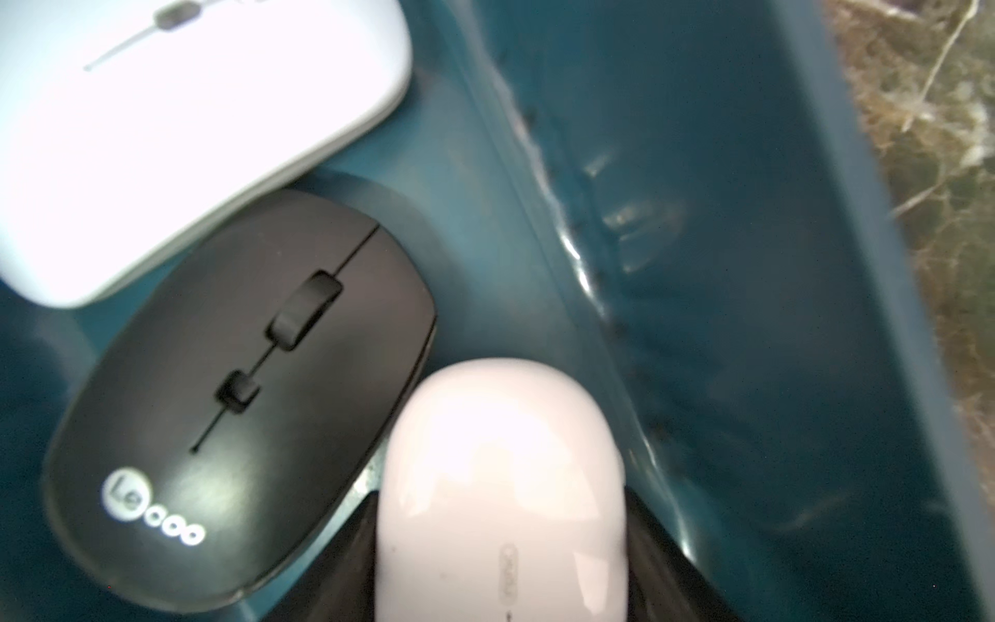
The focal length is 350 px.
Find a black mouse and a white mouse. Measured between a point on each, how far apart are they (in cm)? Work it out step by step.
Black mouse: pixel (236, 405), depth ≈ 7.3 cm
White mouse: pixel (502, 510), depth ≈ 7.2 cm
Difference across the image ≈ 5.9 cm
Depth difference = 7.3 - 7.2 = 0.1 cm
Distance = sqrt(difference across the image^2 + depth difference^2) = sqrt(5.9^2 + 0.1^2) = 5.9 cm
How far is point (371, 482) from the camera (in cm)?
10.1
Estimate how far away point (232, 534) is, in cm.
7.2
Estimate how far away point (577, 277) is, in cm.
10.5
